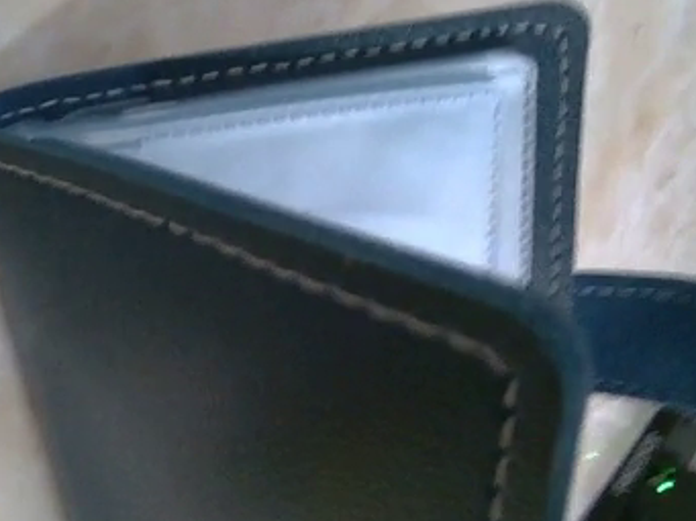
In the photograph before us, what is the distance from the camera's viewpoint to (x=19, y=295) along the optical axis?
0.09 meters

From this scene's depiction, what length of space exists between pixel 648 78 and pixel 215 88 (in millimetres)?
215

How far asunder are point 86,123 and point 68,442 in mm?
41

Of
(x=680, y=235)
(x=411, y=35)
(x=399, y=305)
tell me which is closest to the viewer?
(x=399, y=305)

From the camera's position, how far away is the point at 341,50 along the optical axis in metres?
0.10

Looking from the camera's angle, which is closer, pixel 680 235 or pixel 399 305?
pixel 399 305

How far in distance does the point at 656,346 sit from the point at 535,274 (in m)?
0.02

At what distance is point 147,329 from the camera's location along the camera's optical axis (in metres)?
0.07

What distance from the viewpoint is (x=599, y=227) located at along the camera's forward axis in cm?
28.1

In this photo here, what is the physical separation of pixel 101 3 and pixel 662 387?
9.8cm

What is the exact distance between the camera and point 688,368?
124 millimetres

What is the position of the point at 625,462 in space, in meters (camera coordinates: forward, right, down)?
(0.404, 0.133, 0.098)

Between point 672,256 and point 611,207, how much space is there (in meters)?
0.09

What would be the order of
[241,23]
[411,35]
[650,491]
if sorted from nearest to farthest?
1. [411,35]
2. [241,23]
3. [650,491]

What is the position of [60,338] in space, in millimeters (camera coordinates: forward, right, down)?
(88, -33, 9)

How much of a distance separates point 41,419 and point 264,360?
0.193ft

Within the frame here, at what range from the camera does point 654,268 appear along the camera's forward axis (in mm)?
348

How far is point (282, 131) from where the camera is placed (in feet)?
0.31

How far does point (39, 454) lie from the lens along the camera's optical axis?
11.4 cm

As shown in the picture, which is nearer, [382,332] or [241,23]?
[382,332]

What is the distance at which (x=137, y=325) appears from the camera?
2.91 inches

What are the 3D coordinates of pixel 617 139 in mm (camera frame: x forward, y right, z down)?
(272, 83, -37)

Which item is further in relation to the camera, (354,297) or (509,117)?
(509,117)
